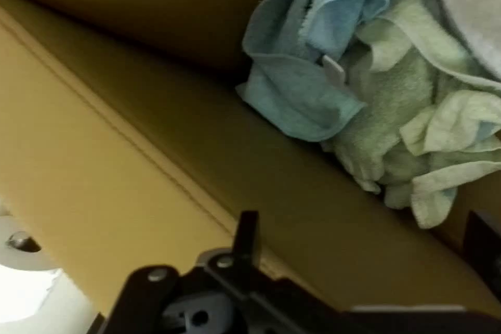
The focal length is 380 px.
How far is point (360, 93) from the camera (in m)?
0.347
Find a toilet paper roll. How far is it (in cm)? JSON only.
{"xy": [13, 274], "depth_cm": 51.2}
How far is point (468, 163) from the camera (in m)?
0.297
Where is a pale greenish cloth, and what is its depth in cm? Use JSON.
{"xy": [417, 145], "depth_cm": 31.0}
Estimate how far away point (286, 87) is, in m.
0.346
